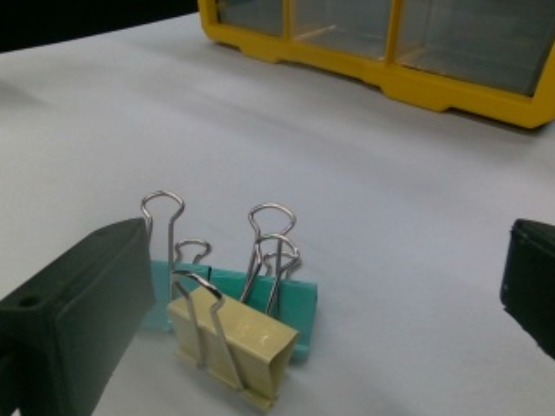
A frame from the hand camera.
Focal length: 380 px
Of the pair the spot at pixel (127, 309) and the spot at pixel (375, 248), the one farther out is the spot at pixel (375, 248).
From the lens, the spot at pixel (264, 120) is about 0.299 m away.
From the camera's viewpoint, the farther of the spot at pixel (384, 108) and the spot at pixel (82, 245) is the spot at pixel (384, 108).
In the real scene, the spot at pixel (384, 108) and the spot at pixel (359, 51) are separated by 0.069 m, point to point.
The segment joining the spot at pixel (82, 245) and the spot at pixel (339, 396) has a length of 0.098 m.
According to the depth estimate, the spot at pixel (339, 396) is 0.130 m from the camera.
